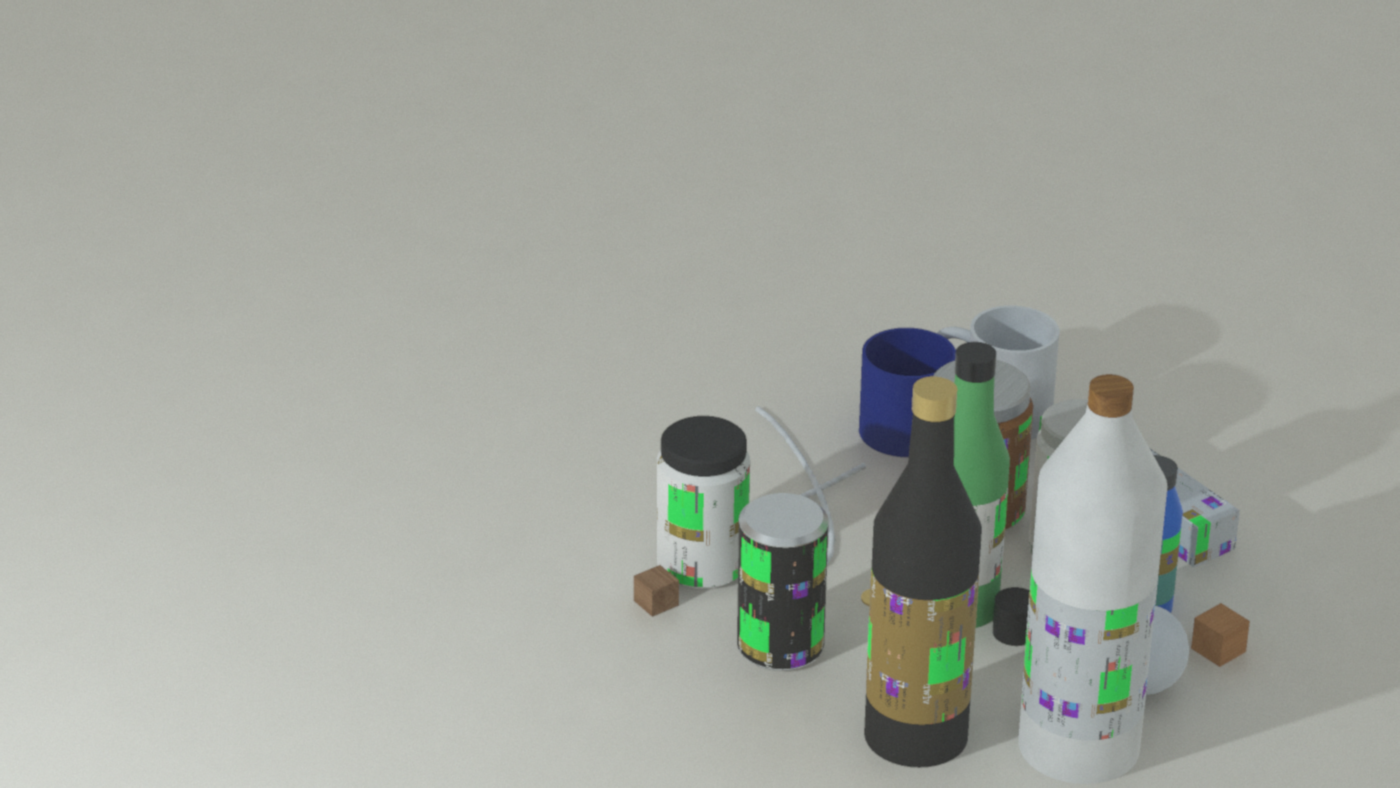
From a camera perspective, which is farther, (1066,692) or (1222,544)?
(1222,544)

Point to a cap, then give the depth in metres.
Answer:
(1011, 616), 2.470 metres

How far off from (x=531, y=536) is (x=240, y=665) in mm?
269

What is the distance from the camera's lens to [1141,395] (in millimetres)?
2776

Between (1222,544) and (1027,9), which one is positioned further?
(1027,9)

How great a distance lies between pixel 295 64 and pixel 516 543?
2.796 ft

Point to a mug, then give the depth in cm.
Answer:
(895, 382), 265.8 cm

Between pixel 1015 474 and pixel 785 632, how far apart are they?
26.1 centimetres

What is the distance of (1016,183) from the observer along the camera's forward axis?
3079 mm

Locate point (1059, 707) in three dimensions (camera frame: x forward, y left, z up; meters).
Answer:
(2.319, -0.254, -0.221)

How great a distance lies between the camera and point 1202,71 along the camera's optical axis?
3.272 metres

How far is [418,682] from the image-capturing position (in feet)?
8.012

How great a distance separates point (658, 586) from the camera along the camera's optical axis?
2.503m

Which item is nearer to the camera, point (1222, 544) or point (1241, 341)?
point (1222, 544)

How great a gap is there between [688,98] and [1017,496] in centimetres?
77.1

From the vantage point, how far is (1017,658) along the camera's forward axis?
8.110 feet

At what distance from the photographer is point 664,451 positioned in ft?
8.175

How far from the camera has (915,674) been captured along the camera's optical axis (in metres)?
2.318

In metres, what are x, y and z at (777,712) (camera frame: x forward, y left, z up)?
(2.416, -0.057, -0.234)
